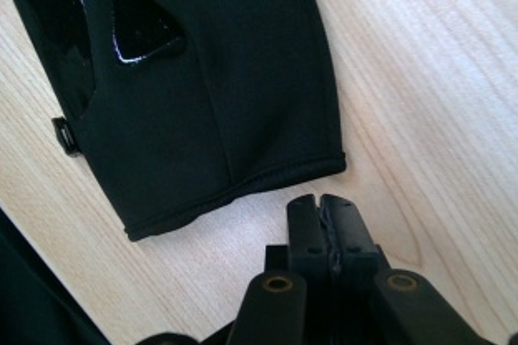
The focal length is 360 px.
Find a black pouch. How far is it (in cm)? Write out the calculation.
Pixel: (191, 82)
Endpoints: (55, 127), (326, 42)
Size in the image = √((326 - 55)² + (127 - 42)²) = 284 px
Actual size ≈ 10.1 cm
Distance from the camera = focal length × actual size / size in the image = 360 × 10.1 / 284 = 12.8 cm
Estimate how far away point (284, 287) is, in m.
0.070
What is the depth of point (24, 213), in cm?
14.5
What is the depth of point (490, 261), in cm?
12.7
